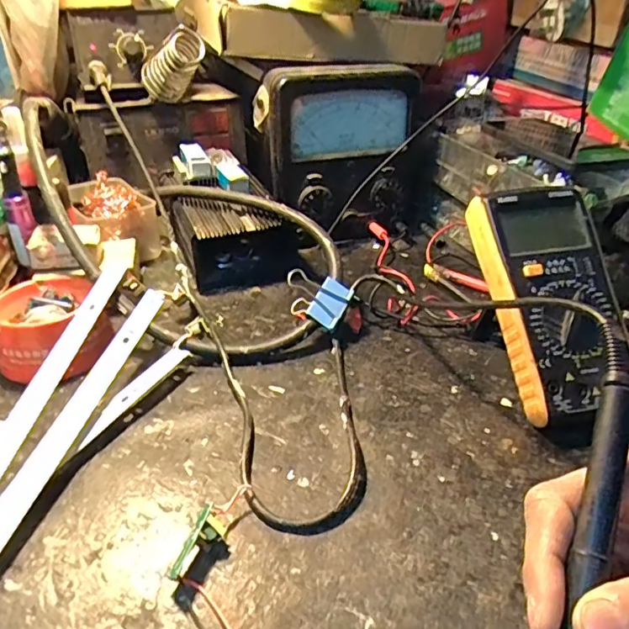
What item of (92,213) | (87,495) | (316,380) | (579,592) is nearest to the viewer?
(579,592)

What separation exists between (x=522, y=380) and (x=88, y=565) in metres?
0.28

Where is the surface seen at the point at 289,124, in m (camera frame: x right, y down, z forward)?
(-0.025, -0.193, 0.548)

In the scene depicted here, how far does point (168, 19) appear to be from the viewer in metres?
0.61

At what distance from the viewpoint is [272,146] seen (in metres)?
0.56

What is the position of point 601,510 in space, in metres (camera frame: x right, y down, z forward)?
(0.109, 0.074, 0.205)

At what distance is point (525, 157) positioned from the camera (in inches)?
20.98

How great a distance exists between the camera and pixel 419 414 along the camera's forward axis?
374mm

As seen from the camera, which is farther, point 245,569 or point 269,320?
point 269,320

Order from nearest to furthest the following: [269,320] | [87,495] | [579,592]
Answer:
1. [579,592]
2. [87,495]
3. [269,320]

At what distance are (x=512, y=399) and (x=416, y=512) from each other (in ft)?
0.42

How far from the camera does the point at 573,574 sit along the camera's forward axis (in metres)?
0.20

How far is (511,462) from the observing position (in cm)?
33.9

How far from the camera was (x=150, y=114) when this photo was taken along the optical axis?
0.63 metres

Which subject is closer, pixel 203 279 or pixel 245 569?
pixel 245 569

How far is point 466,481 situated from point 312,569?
10.9 cm

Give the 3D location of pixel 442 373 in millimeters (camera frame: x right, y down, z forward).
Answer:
(99, 46, 415)

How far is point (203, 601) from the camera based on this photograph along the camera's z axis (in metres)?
0.26

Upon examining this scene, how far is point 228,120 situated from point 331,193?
7.12 inches

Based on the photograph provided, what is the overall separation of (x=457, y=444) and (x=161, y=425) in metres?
0.20

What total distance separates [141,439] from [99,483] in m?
0.04

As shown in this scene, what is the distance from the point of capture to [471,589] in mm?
268

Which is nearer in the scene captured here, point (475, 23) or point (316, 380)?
point (316, 380)
